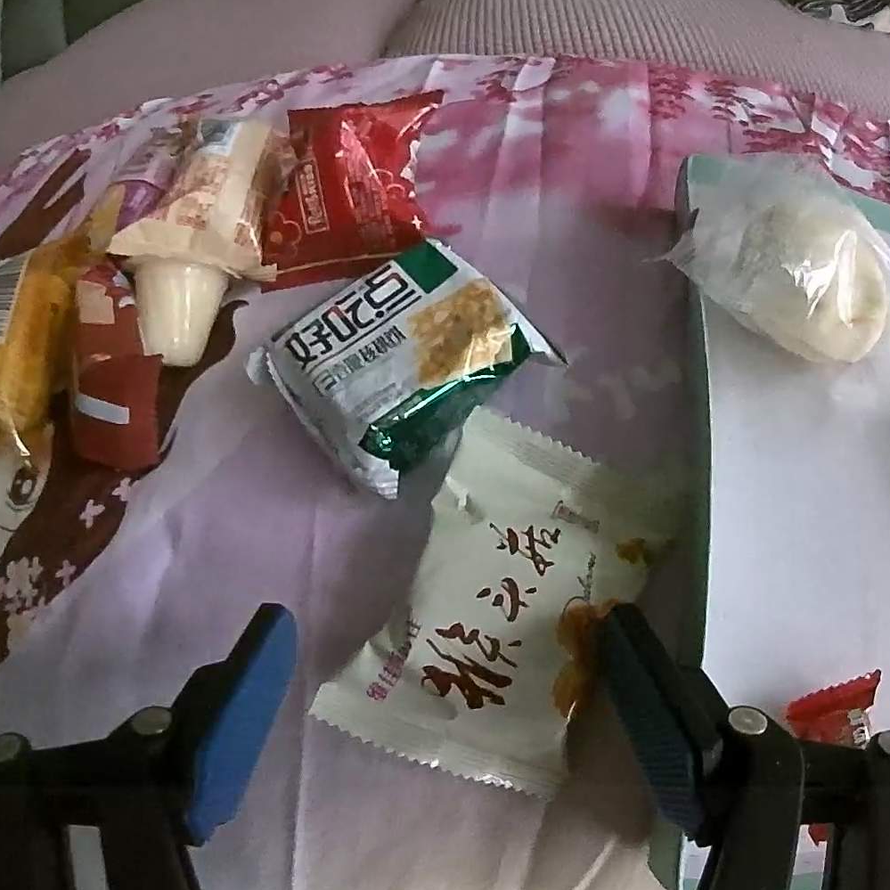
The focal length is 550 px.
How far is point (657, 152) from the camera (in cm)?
20.4
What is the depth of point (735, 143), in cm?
20.6
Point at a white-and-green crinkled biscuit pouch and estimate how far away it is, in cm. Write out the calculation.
Pixel: (406, 365)
Endpoints: (310, 435), (496, 287)
Apparent span = √((496 - 310)² + (435 - 287)²) = 238 px
True span ≈ 6.7 cm
Distance = focal length · true span / apparent span = 550 · 6.7 / 238 = 15.5 cm
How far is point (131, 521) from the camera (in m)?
0.166
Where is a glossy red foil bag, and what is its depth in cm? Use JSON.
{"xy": [353, 177], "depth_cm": 17.2}
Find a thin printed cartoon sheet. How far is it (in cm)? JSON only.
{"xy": [220, 481], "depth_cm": 16.8}
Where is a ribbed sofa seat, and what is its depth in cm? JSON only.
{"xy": [290, 18], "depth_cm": 38.2}
